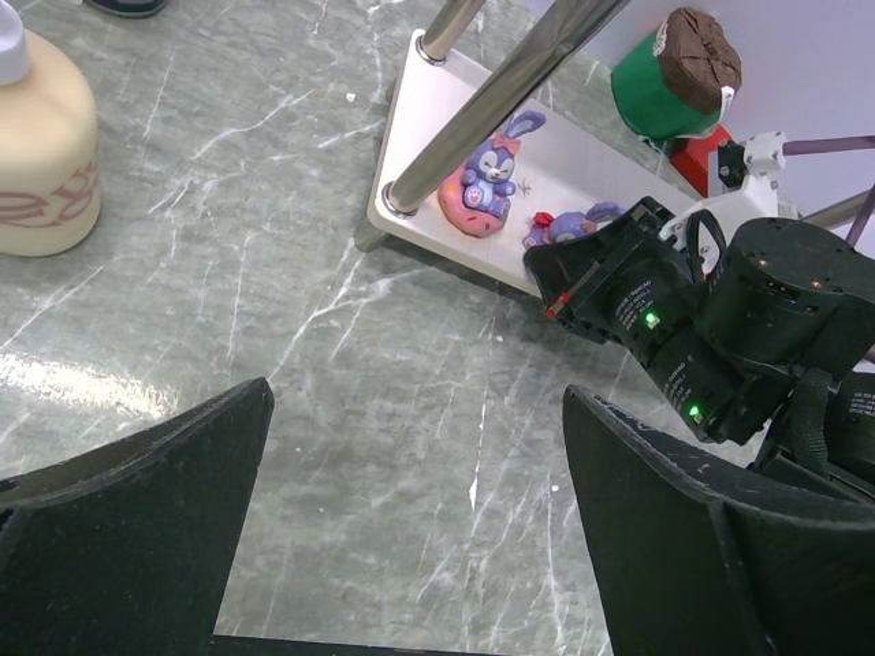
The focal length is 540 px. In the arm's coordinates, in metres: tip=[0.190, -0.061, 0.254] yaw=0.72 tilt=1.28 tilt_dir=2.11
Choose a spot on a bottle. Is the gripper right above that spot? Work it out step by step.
Bottle: pixel (49, 192)
Where the gripper would land: (226, 466)
Gap right in the image: about -0.118 m
Gap up in the image: about 0.118 m
Image right, in the arm's axes = (cos(yaw), sin(yaw)) = (cos(0.72), sin(0.72)) = (0.752, 0.659)
Image up, in the arm's axes = (-sin(yaw), cos(yaw)) = (-0.659, 0.752)
Move = gap right * image right + gap up * image up = -0.118 * (0.752, 0.659) + 0.118 * (-0.659, 0.752) = (-0.166, 0.011) m
Goal = tip + move = (0.190, -0.061) + (-0.166, 0.011) = (0.024, -0.050) m
Distance to move = sqrt((-0.166)^2 + 0.011^2) = 0.166 m
Lined up (within 0.02 m)? 0.166 >= 0.02, so no
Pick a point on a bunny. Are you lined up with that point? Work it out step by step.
Bunny: pixel (487, 174)
Where the gripper would land: (226, 466)
Gap right in the image: about 0.134 m
Gap up in the image: about 0.212 m
Image right, in the arm's axes = (cos(yaw), sin(yaw)) = (cos(0.72), sin(0.72)) = (0.752, 0.659)
Image up, in the arm's axes = (-sin(yaw), cos(yaw)) = (-0.659, 0.752)
Move = gap right * image right + gap up * image up = 0.134 * (0.752, 0.659) + 0.212 * (-0.659, 0.752) = (-0.039, 0.248) m
Goal = tip + move = (0.190, -0.061) + (-0.039, 0.248) = (0.151, 0.187) m
Distance to move = sqrt((-0.039)^2 + 0.248^2) = 0.251 m
Lined up (within 0.02 m)? 0.251 >= 0.02, so no
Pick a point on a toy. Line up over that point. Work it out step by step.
Toy: pixel (472, 197)
Where the gripper would land: (226, 466)
Gap right in the image: about 0.126 m
Gap up in the image: about 0.194 m
Image right, in the arm's axes = (cos(yaw), sin(yaw)) = (cos(0.72), sin(0.72)) = (0.752, 0.659)
Image up, in the arm's axes = (-sin(yaw), cos(yaw)) = (-0.659, 0.752)
Move = gap right * image right + gap up * image up = 0.126 * (0.752, 0.659) + 0.194 * (-0.659, 0.752) = (-0.033, 0.229) m
Goal = tip + move = (0.190, -0.061) + (-0.033, 0.229) = (0.157, 0.168) m
Distance to move = sqrt((-0.033)^2 + 0.229^2) = 0.231 m
Lined up before moving (within 0.02 m)? 0.231 >= 0.02, so no
